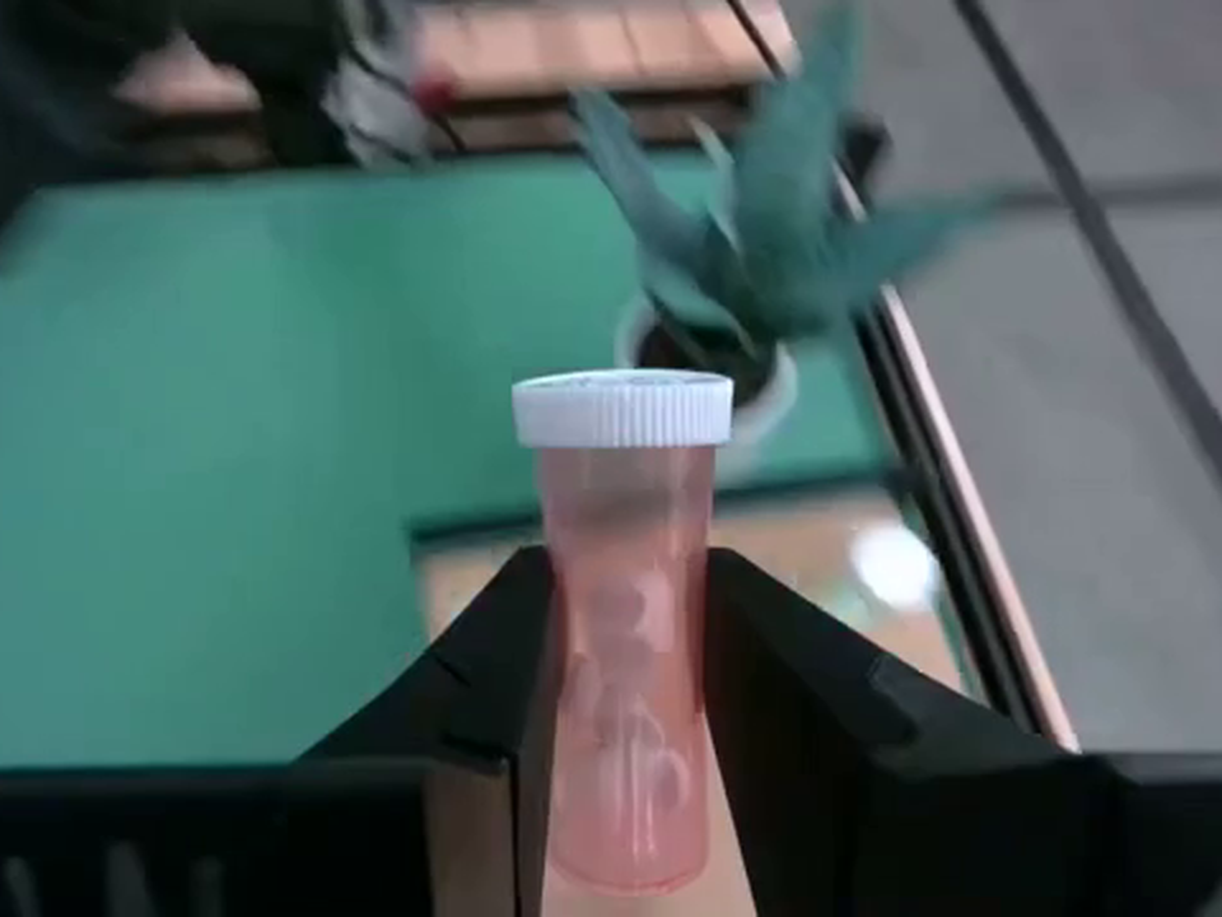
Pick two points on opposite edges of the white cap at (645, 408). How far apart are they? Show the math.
Real size: about 2.5 cm
Edges: (512, 410), (731, 407)
Apparent size = sqrt((731 - 512)^2 + (410 - 407)^2) = 219 px
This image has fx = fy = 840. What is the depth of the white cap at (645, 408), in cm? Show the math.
Depth = focal length * real size / apparent size = 840 * 2.5 / 219 = 9.6 cm
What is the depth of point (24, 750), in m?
0.41
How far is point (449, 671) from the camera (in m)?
0.07
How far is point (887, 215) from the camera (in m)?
0.36
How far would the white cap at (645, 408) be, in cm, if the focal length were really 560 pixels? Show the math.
Depth = focal length * real size / apparent size = 560 * 2.5 / 219 = 6.4 cm
